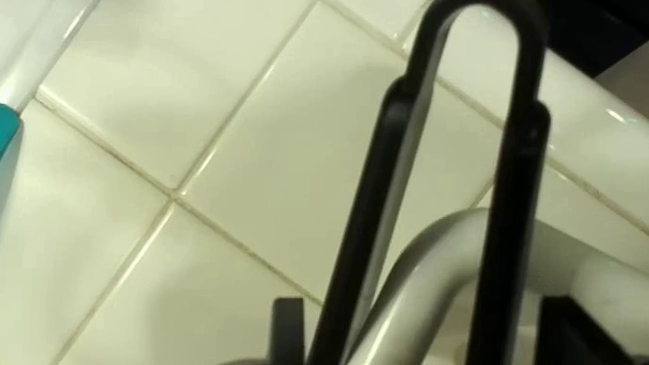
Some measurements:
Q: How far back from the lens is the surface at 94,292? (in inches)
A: Depth: 12.3in.
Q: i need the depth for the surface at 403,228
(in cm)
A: Its depth is about 31.5cm.
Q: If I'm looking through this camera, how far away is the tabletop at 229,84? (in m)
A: I'd estimate 0.321m.
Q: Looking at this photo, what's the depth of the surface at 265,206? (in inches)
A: 12.4in, roughly.
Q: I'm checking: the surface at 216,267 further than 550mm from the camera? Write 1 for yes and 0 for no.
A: 0
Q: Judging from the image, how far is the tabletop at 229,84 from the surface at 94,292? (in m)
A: They're about 0.114m apart.
